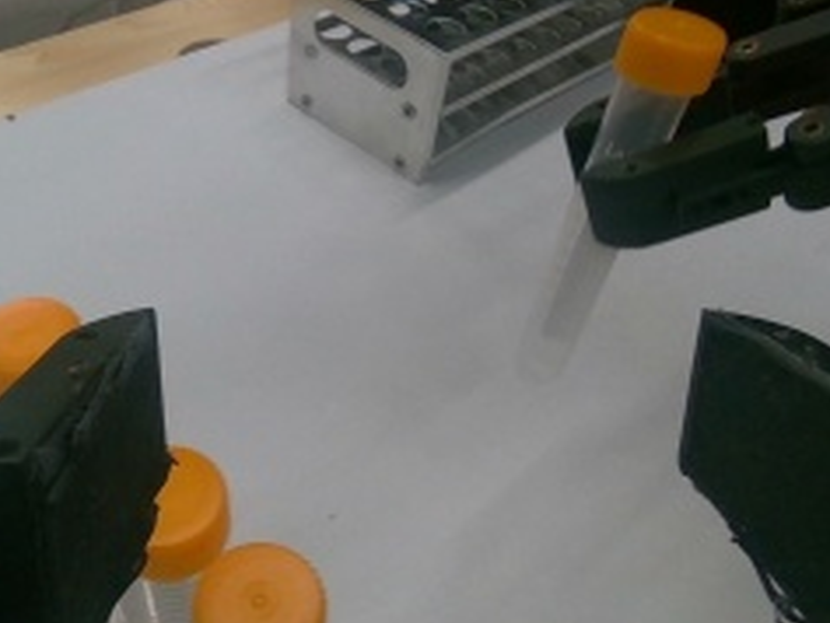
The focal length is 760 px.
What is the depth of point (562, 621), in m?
0.243
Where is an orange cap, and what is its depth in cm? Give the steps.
Position in the image: (260, 593)
Edge pixels: (194, 619), (323, 619)
Span in pixels = 323 - 194 = 129 px
Real span ≈ 1.9 cm
Distance from the camera = focal length × real span / span in pixels = 760 × 1.9 / 129 = 11.2 cm
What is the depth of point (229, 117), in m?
0.416
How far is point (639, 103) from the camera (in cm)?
16.9
